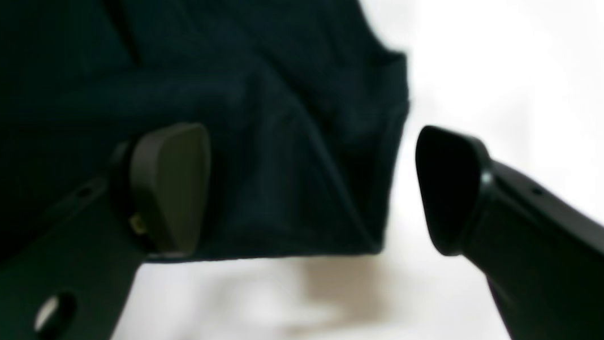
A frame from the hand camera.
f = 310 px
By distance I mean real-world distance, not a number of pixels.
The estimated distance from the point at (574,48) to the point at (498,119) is 0.059 metres.
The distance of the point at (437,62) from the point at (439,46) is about 0.009 metres.
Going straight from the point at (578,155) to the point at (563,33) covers 0.068 metres.
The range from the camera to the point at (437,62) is 0.166 metres.
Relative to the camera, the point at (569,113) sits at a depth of 0.166 metres.
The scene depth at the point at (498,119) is 0.166 metres.
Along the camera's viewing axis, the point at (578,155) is 0.165 metres out.
